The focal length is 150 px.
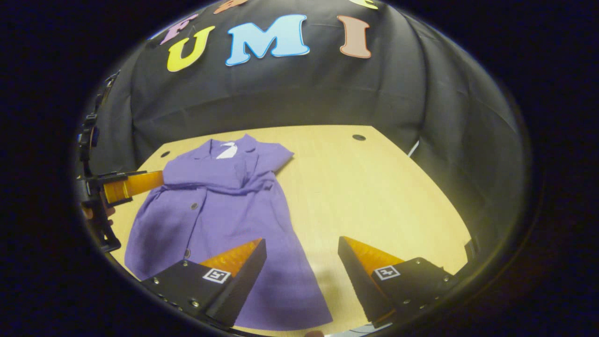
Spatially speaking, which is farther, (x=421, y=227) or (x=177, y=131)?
(x=177, y=131)

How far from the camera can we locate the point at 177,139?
60.8 cm

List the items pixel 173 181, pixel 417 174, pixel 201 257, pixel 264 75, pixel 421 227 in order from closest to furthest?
pixel 201 257
pixel 421 227
pixel 173 181
pixel 417 174
pixel 264 75

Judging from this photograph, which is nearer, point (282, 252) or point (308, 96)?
point (282, 252)

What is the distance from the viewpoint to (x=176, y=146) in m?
0.560

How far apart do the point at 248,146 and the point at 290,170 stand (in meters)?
0.181

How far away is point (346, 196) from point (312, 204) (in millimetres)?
73

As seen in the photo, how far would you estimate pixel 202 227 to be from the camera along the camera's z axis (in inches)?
8.26

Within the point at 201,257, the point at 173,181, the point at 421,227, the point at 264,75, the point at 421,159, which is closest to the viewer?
the point at 201,257

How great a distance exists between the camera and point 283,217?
0.778 ft

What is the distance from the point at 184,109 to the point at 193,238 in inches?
27.34

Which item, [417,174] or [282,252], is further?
[417,174]

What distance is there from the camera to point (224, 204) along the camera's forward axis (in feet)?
0.856

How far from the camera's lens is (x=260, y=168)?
0.318 metres

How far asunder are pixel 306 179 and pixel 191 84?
716mm

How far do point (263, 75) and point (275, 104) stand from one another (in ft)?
0.500

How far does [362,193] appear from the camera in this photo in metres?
0.295

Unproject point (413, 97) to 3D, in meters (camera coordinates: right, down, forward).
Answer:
(0.535, -0.402, 0.469)

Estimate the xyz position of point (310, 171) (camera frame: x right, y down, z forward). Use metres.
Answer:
(0.025, -0.003, 0.359)

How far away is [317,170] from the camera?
1.194ft

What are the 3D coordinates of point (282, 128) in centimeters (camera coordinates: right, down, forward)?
(-7.5, -21.1, 59.9)

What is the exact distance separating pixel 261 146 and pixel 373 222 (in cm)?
36.8

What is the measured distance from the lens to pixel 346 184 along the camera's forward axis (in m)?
0.319
